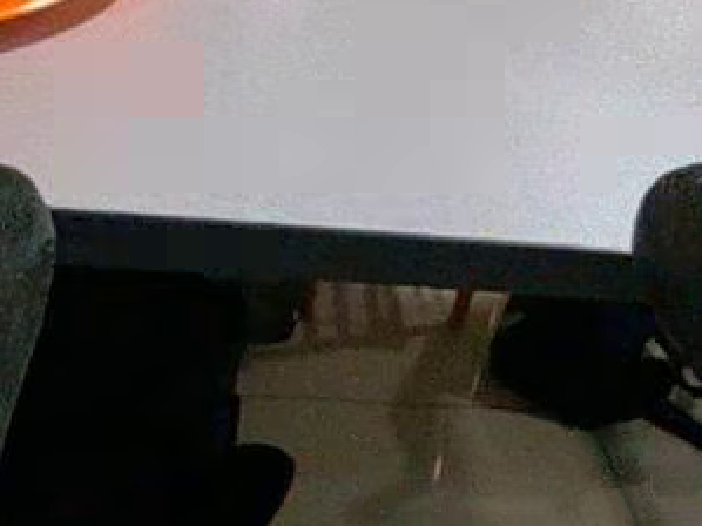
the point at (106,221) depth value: 8.6 in.
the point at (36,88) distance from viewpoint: 10.1 in.
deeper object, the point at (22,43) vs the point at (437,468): The point at (437,468).
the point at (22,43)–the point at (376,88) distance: 4.3 in.
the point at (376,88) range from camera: 11.5 in.
